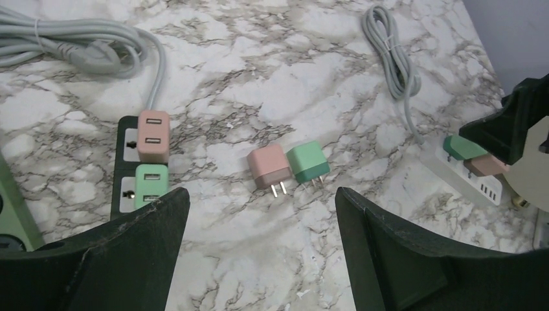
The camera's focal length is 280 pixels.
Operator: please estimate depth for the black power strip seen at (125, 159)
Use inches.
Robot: Around 11 inches
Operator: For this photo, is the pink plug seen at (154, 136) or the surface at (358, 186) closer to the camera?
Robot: The pink plug seen at (154, 136)
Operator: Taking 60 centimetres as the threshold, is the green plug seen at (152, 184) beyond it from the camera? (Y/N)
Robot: N
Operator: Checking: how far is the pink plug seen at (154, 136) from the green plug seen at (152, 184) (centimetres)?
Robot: Around 4 centimetres
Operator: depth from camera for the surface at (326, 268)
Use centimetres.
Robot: Around 36 centimetres
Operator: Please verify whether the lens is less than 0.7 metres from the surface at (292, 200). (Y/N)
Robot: Y
